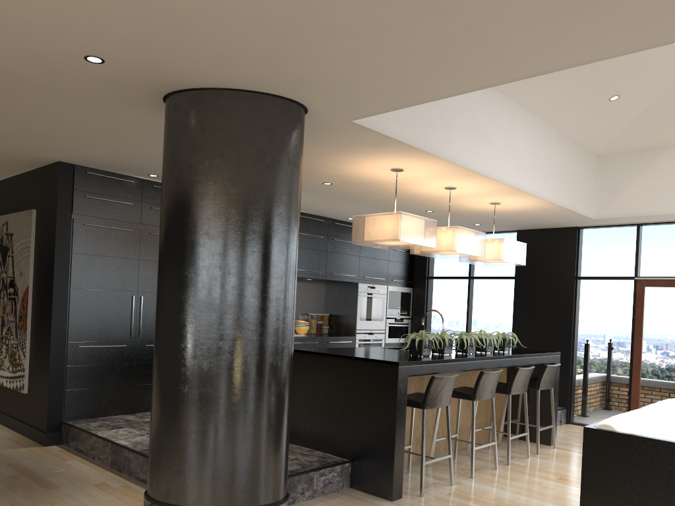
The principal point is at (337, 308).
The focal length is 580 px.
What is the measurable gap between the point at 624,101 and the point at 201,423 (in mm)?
5399

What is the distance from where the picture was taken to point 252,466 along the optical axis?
3536 mm

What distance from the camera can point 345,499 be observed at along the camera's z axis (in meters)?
4.44

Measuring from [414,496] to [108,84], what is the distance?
3.63 metres

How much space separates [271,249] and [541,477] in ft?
11.3

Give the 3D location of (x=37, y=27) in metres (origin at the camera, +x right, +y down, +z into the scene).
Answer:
(-1.44, -1.35, 2.79)

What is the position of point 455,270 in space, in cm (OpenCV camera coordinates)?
(192, -62, 943)

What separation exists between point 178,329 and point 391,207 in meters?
4.32

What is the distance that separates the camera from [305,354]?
16.9ft

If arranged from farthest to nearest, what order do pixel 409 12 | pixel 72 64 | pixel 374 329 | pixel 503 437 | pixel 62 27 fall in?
pixel 374 329
pixel 503 437
pixel 72 64
pixel 62 27
pixel 409 12

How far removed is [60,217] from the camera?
5590mm

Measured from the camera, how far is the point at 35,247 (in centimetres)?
590

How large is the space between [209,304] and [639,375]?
617 cm

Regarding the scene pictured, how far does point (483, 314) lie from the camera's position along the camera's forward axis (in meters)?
9.07

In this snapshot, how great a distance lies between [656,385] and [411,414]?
3.98 meters

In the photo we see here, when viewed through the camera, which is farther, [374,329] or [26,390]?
[374,329]

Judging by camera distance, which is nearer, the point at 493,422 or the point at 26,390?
the point at 493,422

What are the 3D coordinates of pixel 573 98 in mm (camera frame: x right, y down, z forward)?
(2362, -2103, 5817)

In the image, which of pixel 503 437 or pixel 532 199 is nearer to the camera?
pixel 532 199

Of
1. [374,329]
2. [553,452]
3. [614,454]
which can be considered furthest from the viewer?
[374,329]

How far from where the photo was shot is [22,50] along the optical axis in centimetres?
306

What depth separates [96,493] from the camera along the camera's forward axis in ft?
14.1

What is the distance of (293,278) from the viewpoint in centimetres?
370
